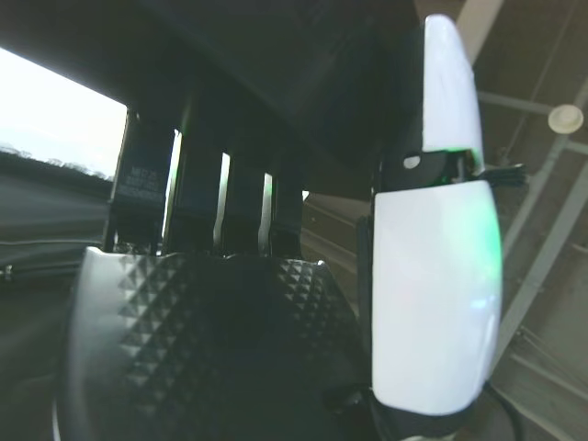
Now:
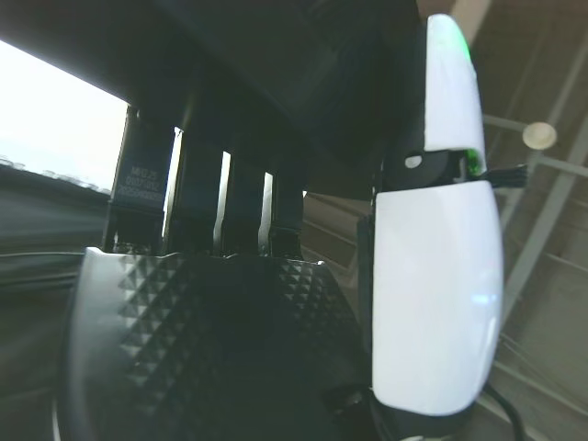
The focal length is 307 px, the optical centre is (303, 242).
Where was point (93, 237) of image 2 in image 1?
[98, 227]
